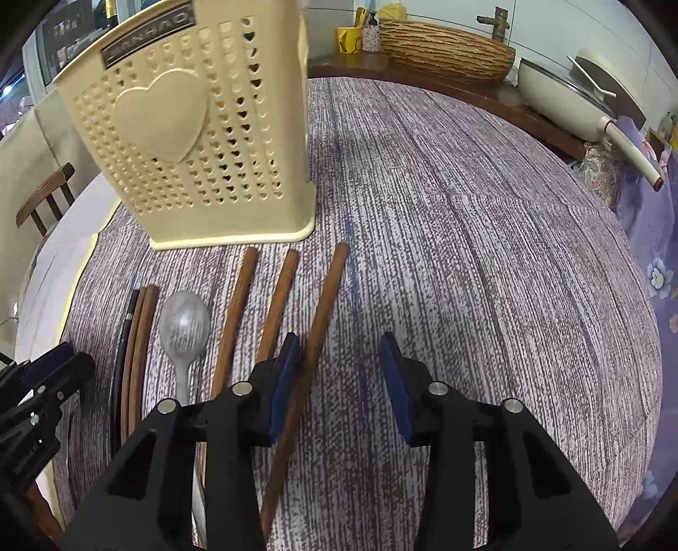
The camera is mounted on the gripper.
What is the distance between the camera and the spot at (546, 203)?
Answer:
191 millimeters
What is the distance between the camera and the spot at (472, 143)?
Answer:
248 millimeters
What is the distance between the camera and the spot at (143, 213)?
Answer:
136 millimeters
